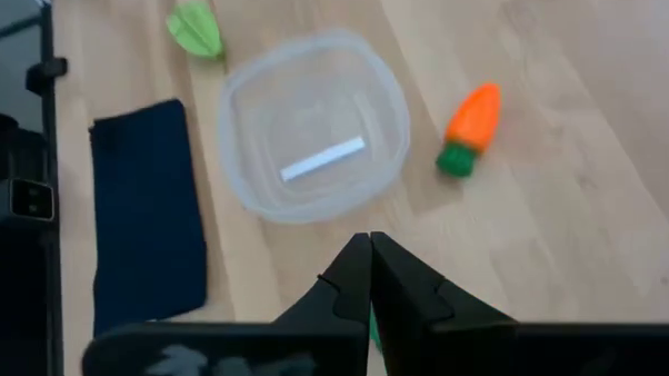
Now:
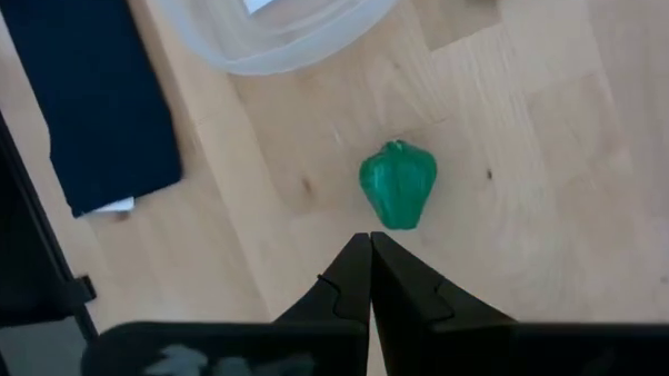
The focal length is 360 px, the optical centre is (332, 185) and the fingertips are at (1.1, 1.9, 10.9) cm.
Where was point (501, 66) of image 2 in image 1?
[467, 228]
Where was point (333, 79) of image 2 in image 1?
[342, 231]
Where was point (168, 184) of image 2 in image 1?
[190, 309]
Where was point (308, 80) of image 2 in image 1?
[322, 232]
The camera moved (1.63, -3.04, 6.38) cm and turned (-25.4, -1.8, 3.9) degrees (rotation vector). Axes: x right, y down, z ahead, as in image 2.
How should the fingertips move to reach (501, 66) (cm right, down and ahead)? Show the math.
Same point in image 1: (467, 228)
Lens distortion: small, but the point shifts too little to triangulate reliably
Depth ~ 23.2 cm
Right of the camera = (x - centre x) * depth / focal length = (501 - 332) * 23.2 / 360 = 10.9 cm
Down from the camera = (y - centre y) * depth / focal length = (66 - 185) * 23.2 / 360 = -7.7 cm
Offset = (right, down, depth) - fingertips = (10.9, -7.7, 23.2) - (1.1, 1.9, 10.9) = (9.8, -9.6, 12.3) cm
Would closing now pinch that exact spot? no
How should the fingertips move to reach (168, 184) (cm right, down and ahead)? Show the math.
Same point in image 1: (190, 309)
Lens distortion: small
Without the rotation = (190, 309) rotated by (25.4, 1.8, -3.9) degrees = (213, 153)
Disparity in x = 213 - 168 = 45 px
Pixels from centre = 213 - 332 = -119 px
Depth = (focal length * move right - pixels from centre * move ahead) / disparity = (360 * 1.63 - (-119) * 6.38) / 45 = (586.8 - (-759.22)) / 45 = 1346.02 / 45 = 29.9 cm
Right of the camera = (x - centre x) * depth / focal length = (168 - 332) * 29.9 / 360 = -13.6 cm
Down from the camera = (y - centre y) * depth / focal length = (184 - 185) * 29.9 / 360 = -0.1 cm
Offset = (right, down, depth) - fingertips = (-13.6, -0.1, 29.9) - (1.1, 1.9, 10.9) = (-14.7, -2.0, 19.0) cm
Would closing now pinch that exact spot? no
